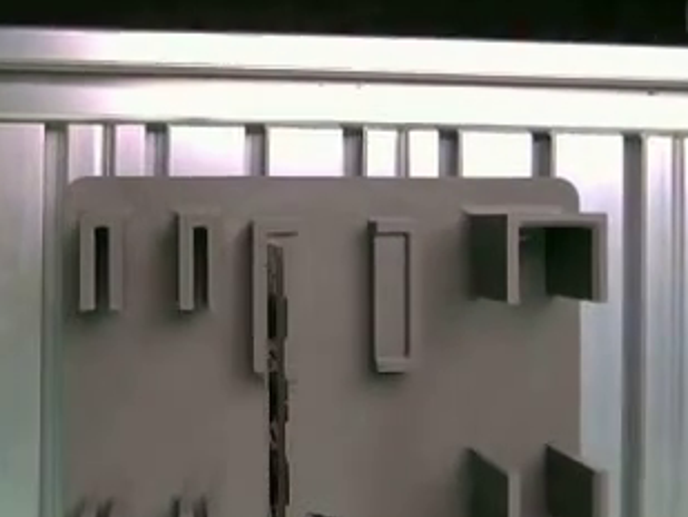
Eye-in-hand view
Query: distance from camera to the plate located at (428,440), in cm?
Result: 36.4 cm
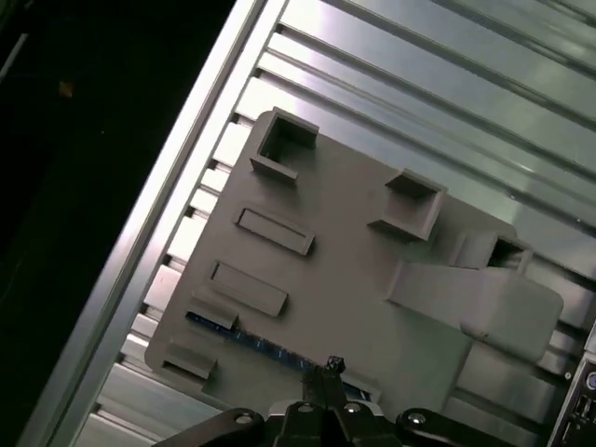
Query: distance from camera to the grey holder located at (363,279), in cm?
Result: 27.2 cm
